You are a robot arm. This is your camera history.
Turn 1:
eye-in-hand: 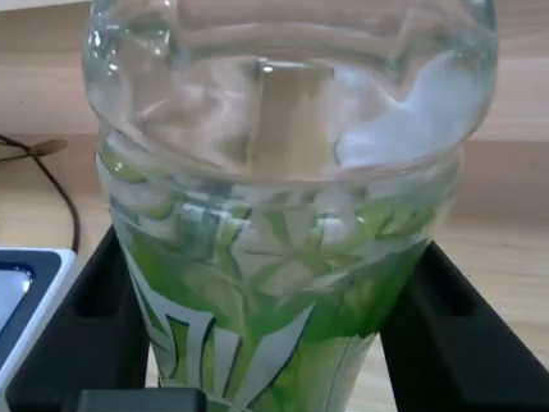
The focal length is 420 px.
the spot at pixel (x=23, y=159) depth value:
46 cm.
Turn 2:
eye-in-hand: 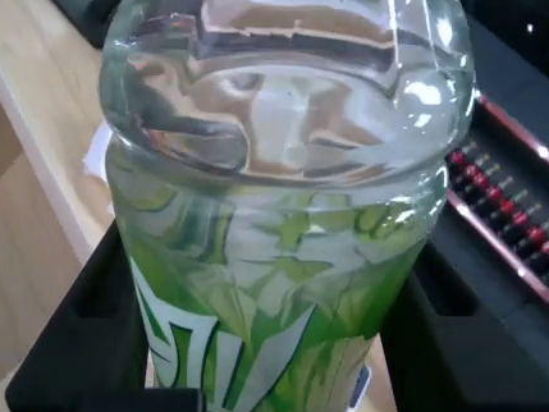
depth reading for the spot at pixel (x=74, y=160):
43 cm.
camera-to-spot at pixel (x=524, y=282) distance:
202 cm.
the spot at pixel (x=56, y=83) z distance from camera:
53 cm.
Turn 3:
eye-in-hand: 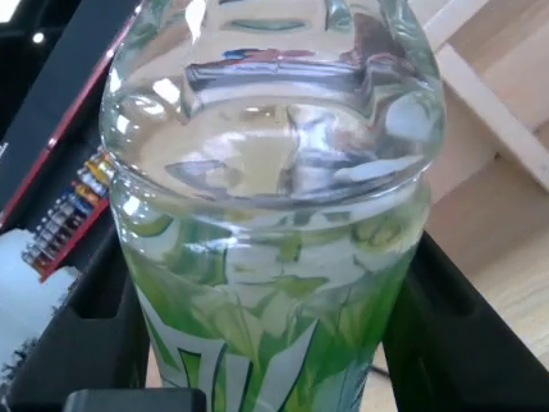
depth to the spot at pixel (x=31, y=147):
191 cm.
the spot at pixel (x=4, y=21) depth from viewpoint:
295 cm.
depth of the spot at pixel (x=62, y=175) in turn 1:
42 cm.
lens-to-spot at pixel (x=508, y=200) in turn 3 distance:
41 cm.
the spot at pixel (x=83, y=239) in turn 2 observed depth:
35 cm.
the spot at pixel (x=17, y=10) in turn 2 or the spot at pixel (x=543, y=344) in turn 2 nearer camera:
The spot at pixel (x=17, y=10) in turn 2.
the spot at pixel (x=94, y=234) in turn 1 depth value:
34 cm.
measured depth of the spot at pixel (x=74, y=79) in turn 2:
57 cm.
